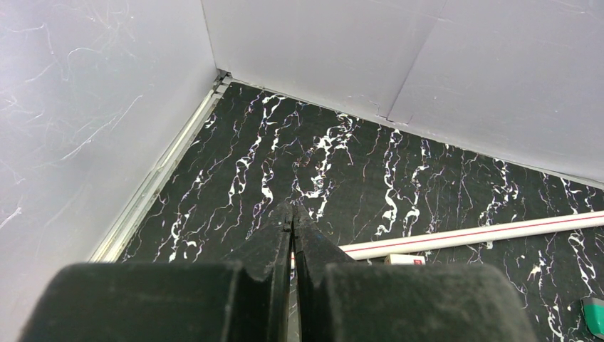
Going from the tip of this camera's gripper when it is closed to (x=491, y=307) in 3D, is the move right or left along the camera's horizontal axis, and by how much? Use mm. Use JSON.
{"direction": "right", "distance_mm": 22}

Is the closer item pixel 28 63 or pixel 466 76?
pixel 28 63

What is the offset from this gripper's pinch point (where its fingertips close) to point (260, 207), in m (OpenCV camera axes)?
(-0.060, 0.040, 0.384)

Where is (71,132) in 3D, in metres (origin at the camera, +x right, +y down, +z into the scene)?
(-0.295, -0.054, 0.399)

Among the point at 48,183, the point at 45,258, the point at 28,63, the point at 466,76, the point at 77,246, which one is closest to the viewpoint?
the point at 28,63

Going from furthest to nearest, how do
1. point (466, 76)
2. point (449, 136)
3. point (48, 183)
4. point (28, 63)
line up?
point (449, 136) > point (466, 76) > point (48, 183) > point (28, 63)

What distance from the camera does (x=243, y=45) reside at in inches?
24.36

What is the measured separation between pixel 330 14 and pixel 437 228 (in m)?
0.40

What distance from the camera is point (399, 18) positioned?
472 millimetres

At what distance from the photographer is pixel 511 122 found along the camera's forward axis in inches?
21.91

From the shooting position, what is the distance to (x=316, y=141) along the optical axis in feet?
2.01

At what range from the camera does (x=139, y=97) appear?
0.50 m

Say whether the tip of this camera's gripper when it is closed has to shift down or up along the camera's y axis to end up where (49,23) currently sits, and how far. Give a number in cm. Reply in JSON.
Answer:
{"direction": "up", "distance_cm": 17.9}

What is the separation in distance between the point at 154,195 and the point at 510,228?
0.61m

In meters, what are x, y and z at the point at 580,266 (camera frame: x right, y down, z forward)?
(0.475, 0.154, 0.508)

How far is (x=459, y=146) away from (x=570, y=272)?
10.93 inches

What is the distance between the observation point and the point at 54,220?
0.42 m

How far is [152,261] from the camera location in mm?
478

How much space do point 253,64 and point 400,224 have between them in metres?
0.44

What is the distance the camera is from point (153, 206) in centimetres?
52.4

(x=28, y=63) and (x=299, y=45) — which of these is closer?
(x=28, y=63)

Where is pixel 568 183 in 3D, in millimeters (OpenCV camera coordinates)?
(530, 18, 593)

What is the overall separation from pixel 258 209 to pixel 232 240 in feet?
0.22

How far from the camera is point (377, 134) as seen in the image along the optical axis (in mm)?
629

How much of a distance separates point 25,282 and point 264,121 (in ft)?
1.47

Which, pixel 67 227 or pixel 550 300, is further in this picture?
pixel 550 300

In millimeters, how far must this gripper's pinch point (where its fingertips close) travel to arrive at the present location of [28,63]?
354
